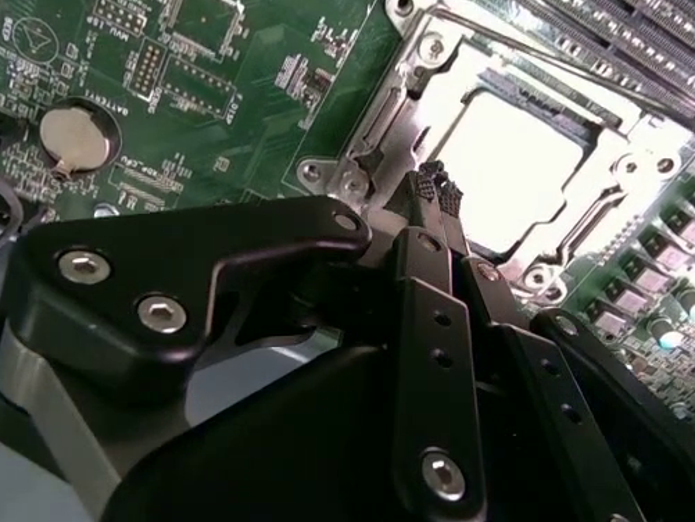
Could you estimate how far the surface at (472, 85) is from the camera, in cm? 14.9 cm
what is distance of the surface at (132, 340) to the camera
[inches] 2.7 in
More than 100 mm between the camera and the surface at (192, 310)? no
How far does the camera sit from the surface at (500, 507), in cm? 7.2 cm
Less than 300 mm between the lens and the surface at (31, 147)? yes
